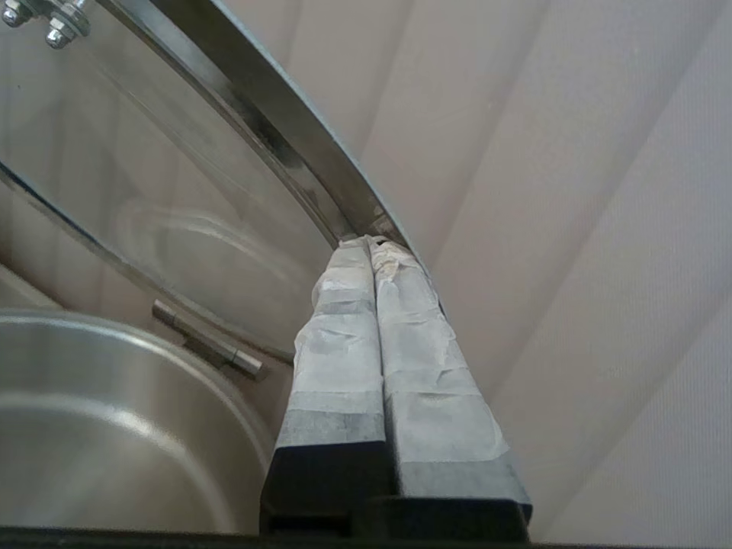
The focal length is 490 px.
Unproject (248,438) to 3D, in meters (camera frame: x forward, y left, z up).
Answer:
(0.312, 0.077, -0.107)

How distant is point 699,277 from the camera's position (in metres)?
0.27

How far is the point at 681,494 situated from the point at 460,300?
0.17 metres

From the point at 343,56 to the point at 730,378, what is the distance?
28.5cm

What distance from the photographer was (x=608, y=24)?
24.6 cm

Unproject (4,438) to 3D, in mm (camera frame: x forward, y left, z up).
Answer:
(312, 246, -112)

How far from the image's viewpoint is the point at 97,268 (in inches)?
18.05

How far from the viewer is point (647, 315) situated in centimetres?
28.0

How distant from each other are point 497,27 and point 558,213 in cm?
10.6

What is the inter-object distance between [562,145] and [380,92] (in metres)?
0.11

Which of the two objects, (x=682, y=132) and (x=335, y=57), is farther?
(x=335, y=57)

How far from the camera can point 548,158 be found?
276 millimetres

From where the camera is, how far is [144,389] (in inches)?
13.72

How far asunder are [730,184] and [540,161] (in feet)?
0.29

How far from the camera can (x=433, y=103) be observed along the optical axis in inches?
11.44

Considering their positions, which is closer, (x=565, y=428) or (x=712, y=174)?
(x=712, y=174)

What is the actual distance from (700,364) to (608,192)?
0.351ft

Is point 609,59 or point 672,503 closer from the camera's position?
point 609,59

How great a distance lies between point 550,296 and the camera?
29.8 cm

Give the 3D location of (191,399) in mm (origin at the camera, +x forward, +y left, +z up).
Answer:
(343, 127, -90)

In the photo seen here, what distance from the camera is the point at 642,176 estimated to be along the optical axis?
261 mm
